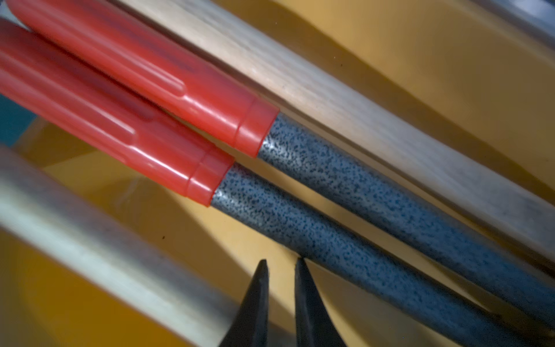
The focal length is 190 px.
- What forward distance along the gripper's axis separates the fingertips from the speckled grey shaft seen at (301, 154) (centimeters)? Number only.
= 1.9
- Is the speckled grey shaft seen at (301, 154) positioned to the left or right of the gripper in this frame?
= right
